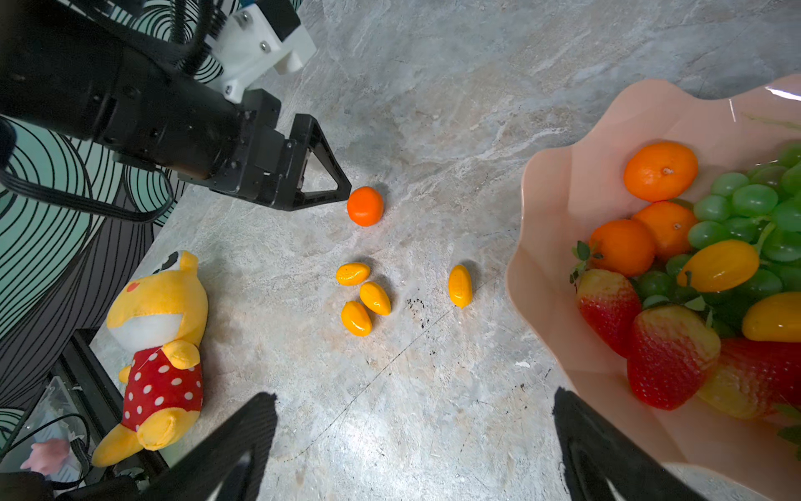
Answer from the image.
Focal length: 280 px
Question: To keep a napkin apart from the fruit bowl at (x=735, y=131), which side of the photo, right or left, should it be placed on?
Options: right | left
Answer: left

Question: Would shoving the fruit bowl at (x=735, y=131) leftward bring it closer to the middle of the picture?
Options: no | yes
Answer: yes

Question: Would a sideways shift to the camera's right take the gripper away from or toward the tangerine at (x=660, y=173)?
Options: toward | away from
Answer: toward

